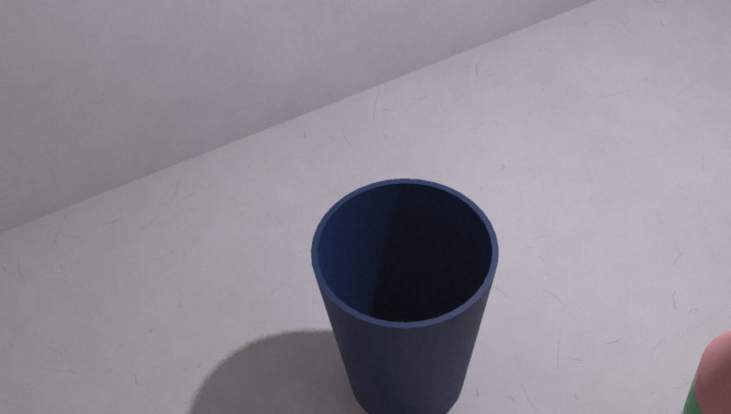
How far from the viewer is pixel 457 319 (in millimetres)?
519

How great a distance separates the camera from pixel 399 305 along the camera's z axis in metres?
0.627

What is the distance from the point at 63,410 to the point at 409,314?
7.66 inches

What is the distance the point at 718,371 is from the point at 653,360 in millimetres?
133

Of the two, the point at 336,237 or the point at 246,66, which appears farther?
the point at 246,66

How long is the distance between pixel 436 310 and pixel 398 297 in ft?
0.072

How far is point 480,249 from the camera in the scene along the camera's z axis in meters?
0.559

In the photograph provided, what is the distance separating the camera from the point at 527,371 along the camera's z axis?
62.6cm

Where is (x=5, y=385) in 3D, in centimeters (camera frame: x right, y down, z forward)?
(-19.8, 9.9, 63.3)

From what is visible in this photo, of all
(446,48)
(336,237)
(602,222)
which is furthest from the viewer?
(446,48)

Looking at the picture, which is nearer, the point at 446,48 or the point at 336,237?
the point at 336,237

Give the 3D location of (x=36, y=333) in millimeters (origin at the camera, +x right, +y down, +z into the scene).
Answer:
(-187, 72, 654)

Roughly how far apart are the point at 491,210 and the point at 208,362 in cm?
19.5

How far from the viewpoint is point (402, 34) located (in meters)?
0.748

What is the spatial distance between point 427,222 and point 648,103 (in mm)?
242

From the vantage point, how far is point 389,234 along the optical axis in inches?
23.17

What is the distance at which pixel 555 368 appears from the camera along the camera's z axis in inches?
24.67

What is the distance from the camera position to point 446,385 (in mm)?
577

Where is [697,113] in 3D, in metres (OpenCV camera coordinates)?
(0.215, -0.061, 0.744)

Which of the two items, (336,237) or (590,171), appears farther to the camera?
(590,171)

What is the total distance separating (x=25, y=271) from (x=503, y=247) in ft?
0.934

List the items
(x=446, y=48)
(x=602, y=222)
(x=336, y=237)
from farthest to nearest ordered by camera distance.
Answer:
(x=446, y=48)
(x=602, y=222)
(x=336, y=237)

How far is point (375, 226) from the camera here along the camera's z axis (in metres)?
0.582
